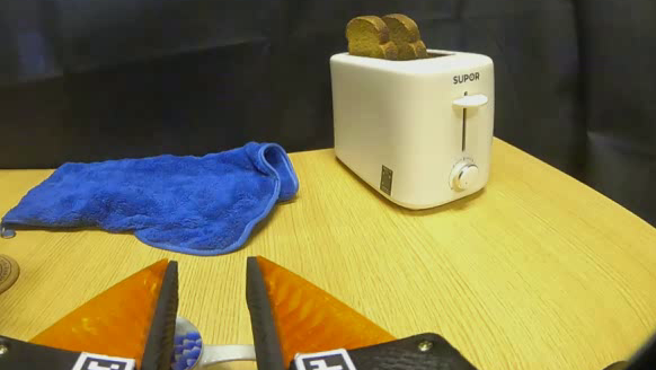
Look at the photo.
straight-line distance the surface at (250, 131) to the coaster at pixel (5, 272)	422 mm
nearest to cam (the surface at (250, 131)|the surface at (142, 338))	the surface at (142, 338)
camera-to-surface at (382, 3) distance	517 mm
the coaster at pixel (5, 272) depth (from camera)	227 mm
